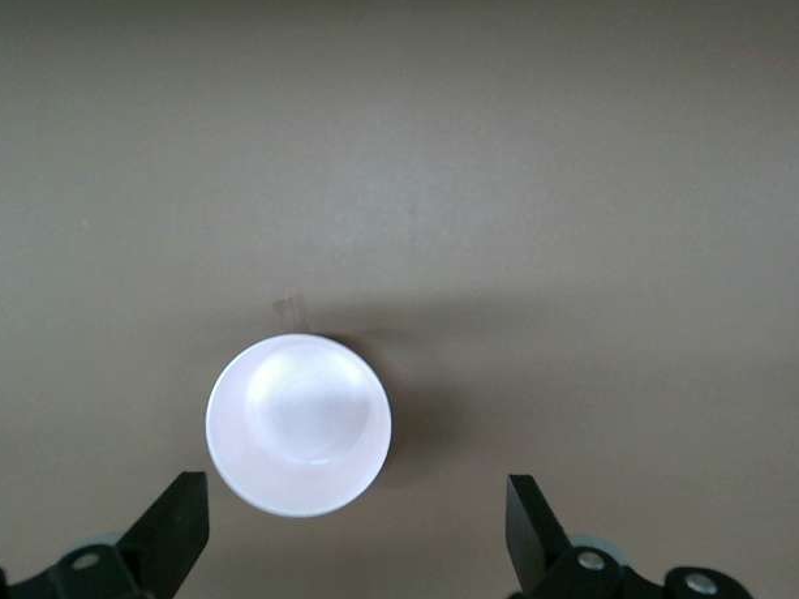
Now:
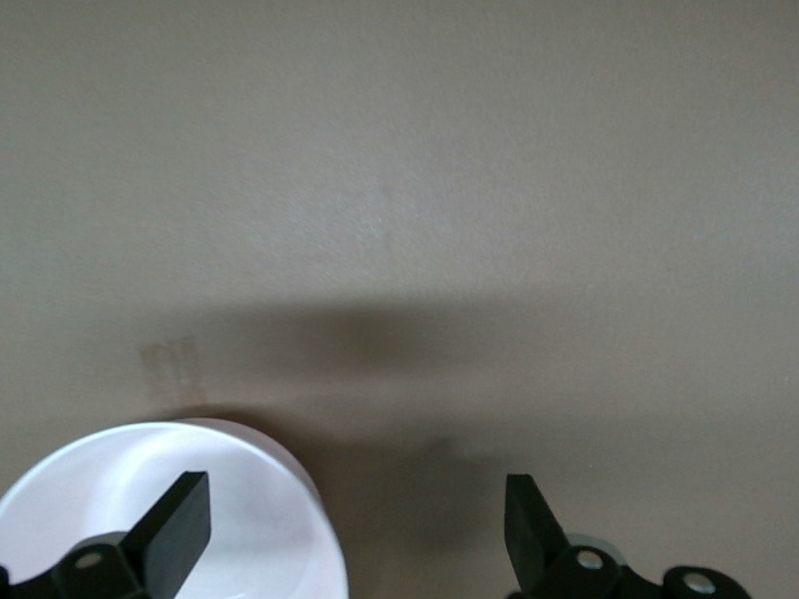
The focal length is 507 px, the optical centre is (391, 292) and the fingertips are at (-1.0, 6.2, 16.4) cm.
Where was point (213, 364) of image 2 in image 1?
[313, 311]
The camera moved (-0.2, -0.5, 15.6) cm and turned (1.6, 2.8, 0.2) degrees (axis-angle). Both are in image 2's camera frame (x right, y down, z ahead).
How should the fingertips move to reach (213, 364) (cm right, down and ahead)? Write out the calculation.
Same point in image 1: (313, 311)
Lens distortion: small
Corrected for the turn = (313, 311) rotated by (-1.6, -2.8, -0.2) degrees = (287, 326)
Parallax in x = 287 − 213 = 74 px
Pixels from centre = 287 − 391 = -104 px
Depth = (focal length × move right − pixels from centre × move ahead) ÷ parallax = (507 × (-0.2) − (-104) × 15.6) ÷ 74 = (-101.4 − (-1622.4)) ÷ 74 = 1521 ÷ 74 = 20.6 cm
Right of the camera = (x − centre x) × depth ÷ focal length = (213 − 391) × 20.6 ÷ 507 = -7.2 cm
Down from the camera = (y − centre y) × depth ÷ focal length = (364 − 292) × 20.6 ÷ 507 = 2.9 cm
Offset = (right, down, depth) − fingertips = (-7.2, 2.9, 20.6) − (-1.0, 6.2, 16.4) = (-6.2, -3.3, 4.2) cm
Between the fingers? no
